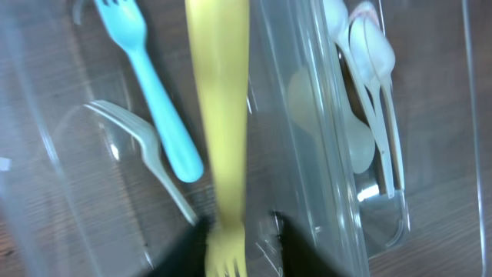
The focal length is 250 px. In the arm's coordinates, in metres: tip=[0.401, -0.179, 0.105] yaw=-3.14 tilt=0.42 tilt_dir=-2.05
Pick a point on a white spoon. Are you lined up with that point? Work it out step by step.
White spoon: at (340, 39)
Where the gripper would land: (217, 168)
Gap right in the image ≈ 0.107 m
Gap up in the image ≈ 0.112 m
Image right, in the arm's axes = (cos(yaw), sin(yaw)) = (cos(-3.14), sin(-3.14)) = (-1.000, -0.002)
Image up, in the arm's axes = (-sin(yaw), cos(yaw)) = (0.002, -1.000)
Move = gap right * image right + gap up * image up = 0.107 * (-1.000, -0.002) + 0.112 * (0.002, -1.000) = (-0.107, -0.112) m
Goal = tip + move = (0.401, -0.179) + (-0.107, -0.112) = (0.294, -0.291) m
Distance to move = sqrt((-0.107)^2 + (-0.112)^2) = 0.155 m
Lined up (within 0.02 m)? 0.155 >= 0.02, so no
